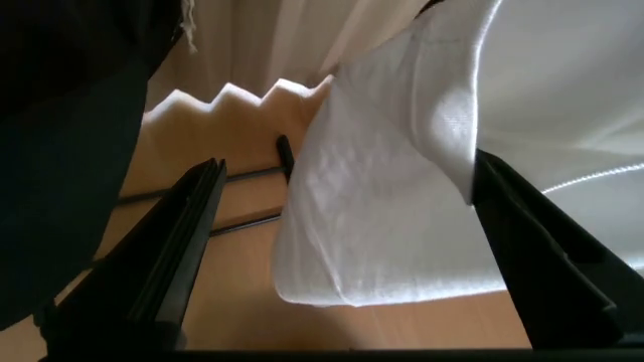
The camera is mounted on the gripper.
**Report the depth value at pixel (242, 135). A rough figure will do.**
Close to 114 centimetres.

**Determine whether pixel (104, 20) or pixel (210, 75) is closer to the camera.**
Pixel (104, 20) is nearer.

**How far into the scene is pixel (281, 131), counting from the camera? A rough figure will do.**
118 centimetres or so.

**Would you say pixel (255, 161) lies more than 210 centimetres from where the camera is?**
No.

